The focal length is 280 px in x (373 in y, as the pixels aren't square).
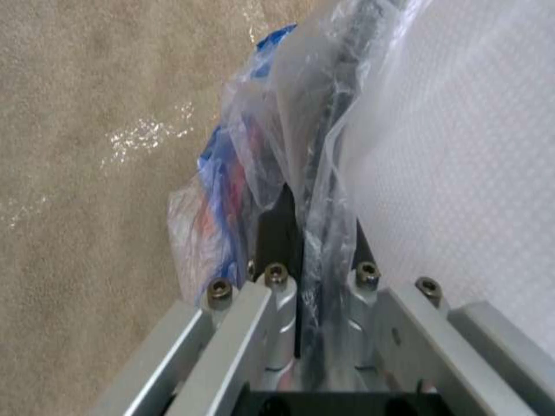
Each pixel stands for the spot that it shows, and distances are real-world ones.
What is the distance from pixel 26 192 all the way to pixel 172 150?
18.6 cm

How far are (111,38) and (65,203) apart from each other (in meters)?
0.194

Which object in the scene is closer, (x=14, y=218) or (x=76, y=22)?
(x=14, y=218)

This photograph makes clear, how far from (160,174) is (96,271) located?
0.133m

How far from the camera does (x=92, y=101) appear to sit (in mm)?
403

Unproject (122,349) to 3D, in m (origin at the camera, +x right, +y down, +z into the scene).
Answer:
(-0.214, 0.148, 0.392)

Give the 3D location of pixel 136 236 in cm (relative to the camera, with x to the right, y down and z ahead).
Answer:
(-20.3, 3.1, 41.1)

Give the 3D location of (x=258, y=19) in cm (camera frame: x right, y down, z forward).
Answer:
(-3.4, -26.2, 52.5)

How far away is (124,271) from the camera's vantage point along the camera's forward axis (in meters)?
0.400

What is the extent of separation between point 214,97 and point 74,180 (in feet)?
0.742

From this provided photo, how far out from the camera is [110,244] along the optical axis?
39.6cm

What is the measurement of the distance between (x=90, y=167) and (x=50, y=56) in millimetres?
124

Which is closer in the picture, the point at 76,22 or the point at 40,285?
the point at 40,285

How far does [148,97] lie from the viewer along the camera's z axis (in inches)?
17.13

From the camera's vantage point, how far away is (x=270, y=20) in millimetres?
536

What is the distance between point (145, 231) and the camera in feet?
1.367

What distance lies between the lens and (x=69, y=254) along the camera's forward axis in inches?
14.78

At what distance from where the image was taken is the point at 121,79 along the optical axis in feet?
1.383

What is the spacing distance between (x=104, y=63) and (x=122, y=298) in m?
0.257

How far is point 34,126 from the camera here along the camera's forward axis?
0.372 metres
